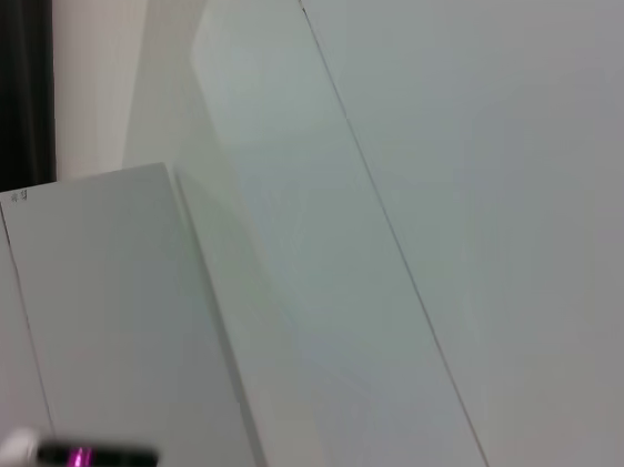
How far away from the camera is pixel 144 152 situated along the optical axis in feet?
5.05

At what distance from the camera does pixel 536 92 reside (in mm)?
472

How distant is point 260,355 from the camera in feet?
3.62

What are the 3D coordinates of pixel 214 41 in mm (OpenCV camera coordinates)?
(-141, -279, 987)

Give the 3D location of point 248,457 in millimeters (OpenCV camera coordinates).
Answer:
(-119, 420, 1258)

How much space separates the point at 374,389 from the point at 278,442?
0.41 m

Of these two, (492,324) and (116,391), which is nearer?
(492,324)

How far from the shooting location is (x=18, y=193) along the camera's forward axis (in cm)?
137.2

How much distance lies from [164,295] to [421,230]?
2.735 feet

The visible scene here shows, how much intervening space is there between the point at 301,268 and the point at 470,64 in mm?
415

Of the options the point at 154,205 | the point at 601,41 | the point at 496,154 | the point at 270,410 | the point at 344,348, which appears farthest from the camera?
the point at 154,205

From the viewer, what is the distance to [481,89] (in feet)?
1.70

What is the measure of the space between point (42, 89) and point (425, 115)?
2481 millimetres

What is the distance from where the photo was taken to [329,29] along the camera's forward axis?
691 mm

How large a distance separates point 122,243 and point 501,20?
103.7 centimetres

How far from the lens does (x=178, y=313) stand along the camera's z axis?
1.33m

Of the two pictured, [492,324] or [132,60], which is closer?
[492,324]

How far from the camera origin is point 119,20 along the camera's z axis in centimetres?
149.6

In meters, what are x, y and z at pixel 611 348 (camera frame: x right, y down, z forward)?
(0.203, 0.079, 0.458)

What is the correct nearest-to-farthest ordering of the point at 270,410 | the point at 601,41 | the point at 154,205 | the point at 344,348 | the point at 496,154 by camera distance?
the point at 601,41, the point at 496,154, the point at 344,348, the point at 270,410, the point at 154,205

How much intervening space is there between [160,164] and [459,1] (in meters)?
1.03

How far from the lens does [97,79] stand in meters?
1.83

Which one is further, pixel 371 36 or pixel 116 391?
pixel 116 391
